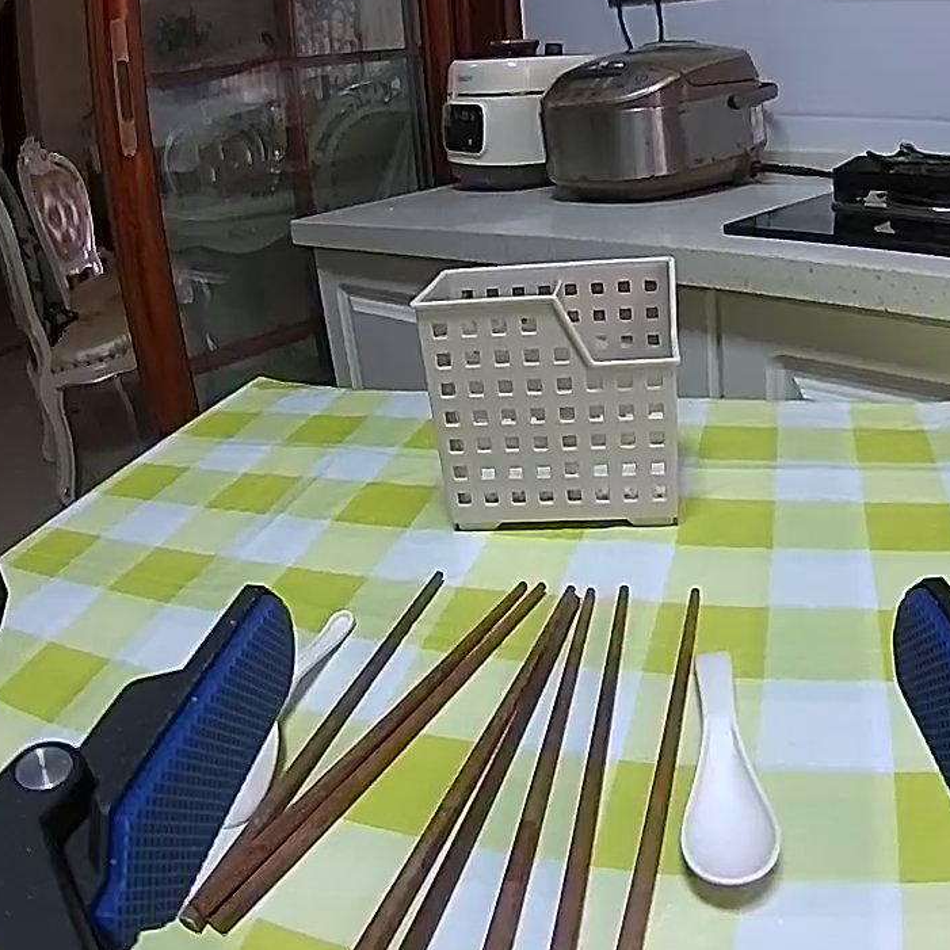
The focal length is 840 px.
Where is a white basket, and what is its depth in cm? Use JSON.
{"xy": [548, 363], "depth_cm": 46.7}
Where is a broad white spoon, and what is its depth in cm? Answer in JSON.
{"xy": [728, 828], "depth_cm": 26.7}
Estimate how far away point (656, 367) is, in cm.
46.3
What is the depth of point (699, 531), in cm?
49.4
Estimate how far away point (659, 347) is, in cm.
53.6
